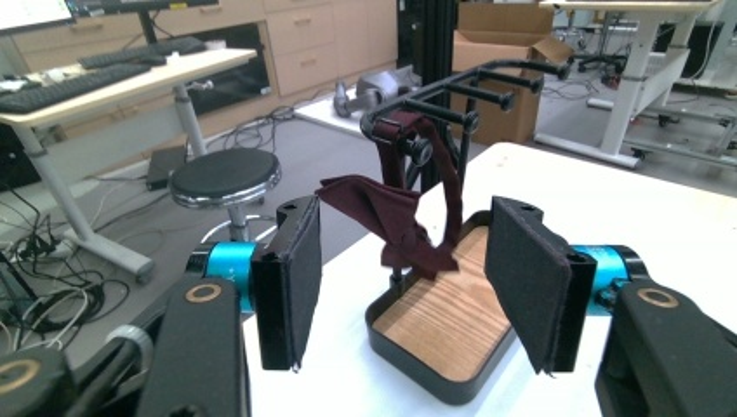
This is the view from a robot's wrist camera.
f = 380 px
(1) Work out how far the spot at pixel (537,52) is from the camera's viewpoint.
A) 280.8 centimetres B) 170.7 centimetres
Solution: B
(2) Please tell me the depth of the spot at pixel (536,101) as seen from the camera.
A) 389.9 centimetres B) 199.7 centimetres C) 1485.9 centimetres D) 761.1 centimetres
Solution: B
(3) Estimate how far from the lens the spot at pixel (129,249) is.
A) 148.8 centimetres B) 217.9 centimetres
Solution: A
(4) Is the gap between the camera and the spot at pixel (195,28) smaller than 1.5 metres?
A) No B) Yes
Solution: A
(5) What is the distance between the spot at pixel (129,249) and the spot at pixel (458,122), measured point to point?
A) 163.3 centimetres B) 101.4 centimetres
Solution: A
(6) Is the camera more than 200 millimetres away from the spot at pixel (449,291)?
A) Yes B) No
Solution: A
